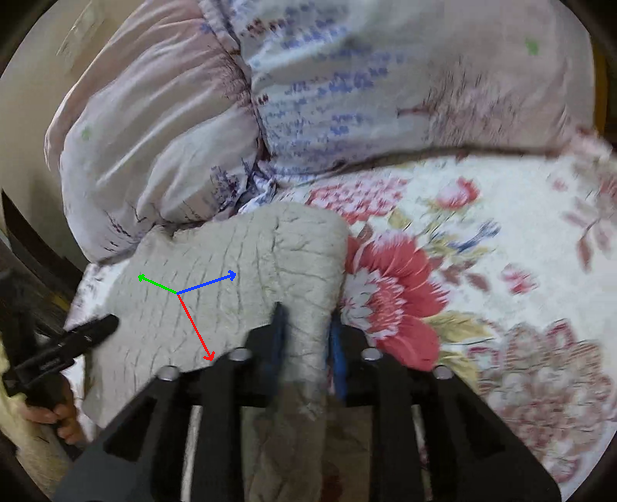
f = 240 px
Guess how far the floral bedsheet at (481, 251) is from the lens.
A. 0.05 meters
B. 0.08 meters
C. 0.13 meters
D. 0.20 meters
C
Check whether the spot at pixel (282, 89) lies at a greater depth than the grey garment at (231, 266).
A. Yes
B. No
A
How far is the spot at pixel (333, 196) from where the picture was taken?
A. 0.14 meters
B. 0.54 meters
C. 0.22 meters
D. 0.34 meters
C
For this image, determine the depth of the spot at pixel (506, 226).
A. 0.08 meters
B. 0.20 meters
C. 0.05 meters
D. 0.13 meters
D
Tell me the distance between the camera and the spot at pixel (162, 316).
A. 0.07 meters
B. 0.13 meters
B
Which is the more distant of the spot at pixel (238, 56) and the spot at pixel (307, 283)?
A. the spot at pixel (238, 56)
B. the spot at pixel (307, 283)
A
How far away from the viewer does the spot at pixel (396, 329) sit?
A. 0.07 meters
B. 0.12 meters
B
